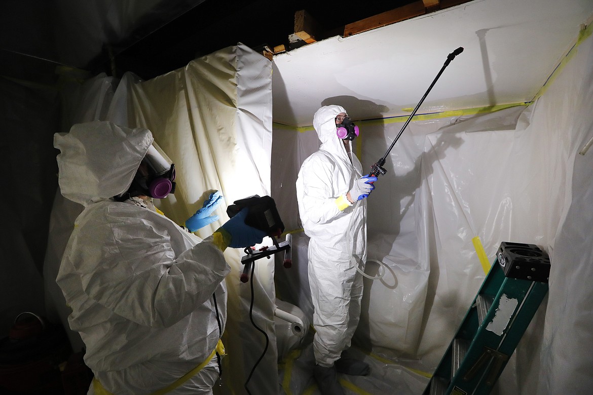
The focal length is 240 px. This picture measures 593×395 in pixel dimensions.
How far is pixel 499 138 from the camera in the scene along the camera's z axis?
139 cm

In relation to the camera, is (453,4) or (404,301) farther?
(404,301)

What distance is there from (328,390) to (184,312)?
1.26 m

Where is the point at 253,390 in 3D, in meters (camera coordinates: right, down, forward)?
(-0.23, 1.02, 1.26)

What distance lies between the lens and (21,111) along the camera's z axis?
144cm

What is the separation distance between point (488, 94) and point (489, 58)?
0.48m

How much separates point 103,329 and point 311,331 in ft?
5.19

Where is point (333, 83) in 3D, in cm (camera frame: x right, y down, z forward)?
(21, -66, 137)

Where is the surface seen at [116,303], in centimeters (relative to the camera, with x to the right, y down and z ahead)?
(-48, 28, 64)

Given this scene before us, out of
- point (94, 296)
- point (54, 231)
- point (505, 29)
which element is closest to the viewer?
point (94, 296)

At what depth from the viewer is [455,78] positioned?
1.22m

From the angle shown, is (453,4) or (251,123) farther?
(251,123)

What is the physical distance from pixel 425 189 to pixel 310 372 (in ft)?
4.83

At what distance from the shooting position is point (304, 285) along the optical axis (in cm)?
201

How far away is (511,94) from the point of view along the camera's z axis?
137cm

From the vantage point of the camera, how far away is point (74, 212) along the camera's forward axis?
128 centimetres

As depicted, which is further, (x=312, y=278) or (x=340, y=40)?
(x=312, y=278)

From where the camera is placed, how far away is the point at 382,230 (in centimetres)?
210

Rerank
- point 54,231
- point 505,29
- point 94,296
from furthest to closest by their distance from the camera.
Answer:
point 54,231, point 505,29, point 94,296

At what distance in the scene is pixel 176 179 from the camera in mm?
1196

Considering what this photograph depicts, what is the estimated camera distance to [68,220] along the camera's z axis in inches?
51.3

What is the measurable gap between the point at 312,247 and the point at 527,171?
3.76ft

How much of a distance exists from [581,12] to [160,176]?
1.42 meters
